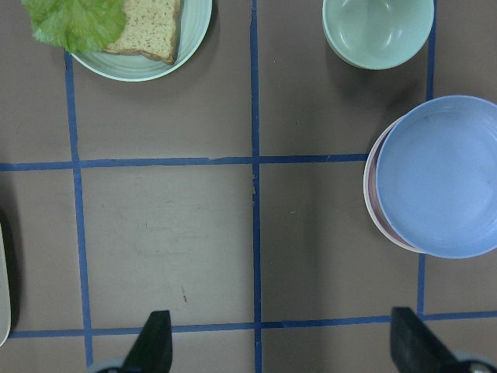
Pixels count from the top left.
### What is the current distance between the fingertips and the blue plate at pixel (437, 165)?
around 43.0 centimetres

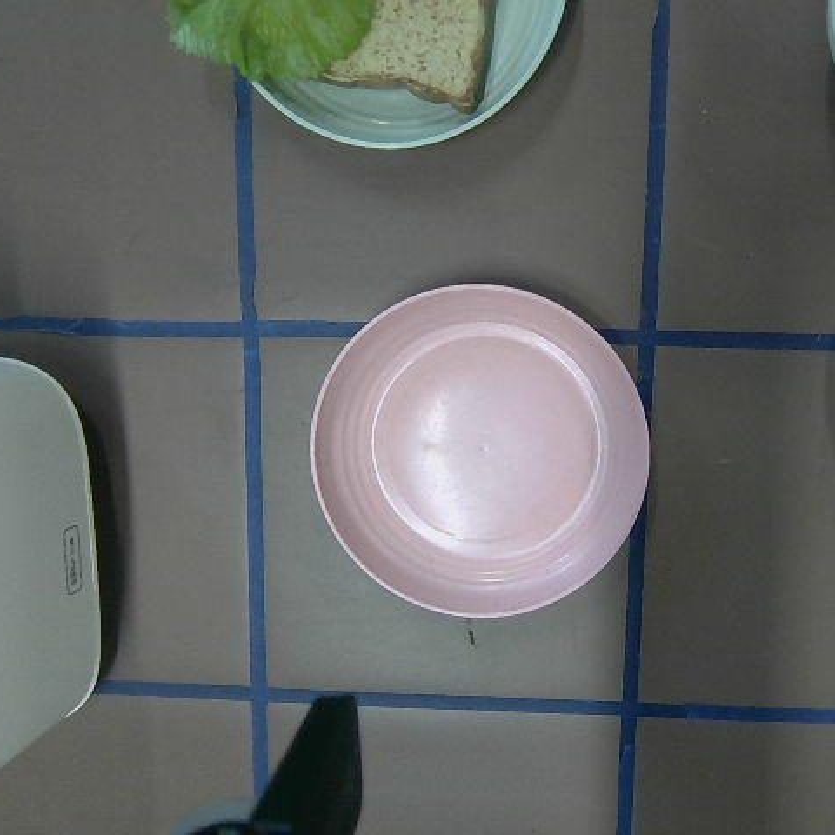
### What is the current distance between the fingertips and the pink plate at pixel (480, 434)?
around 34.6 centimetres

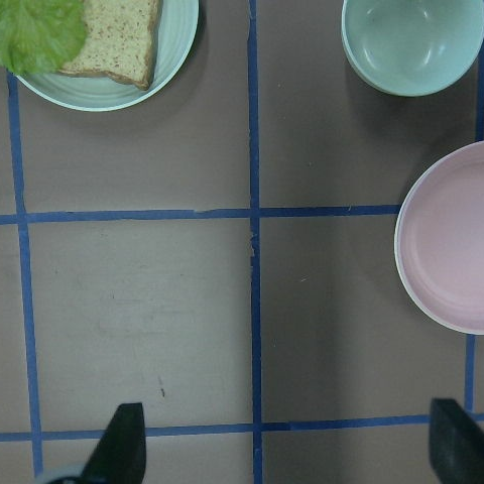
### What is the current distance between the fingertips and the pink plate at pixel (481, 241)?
around 42.4 centimetres

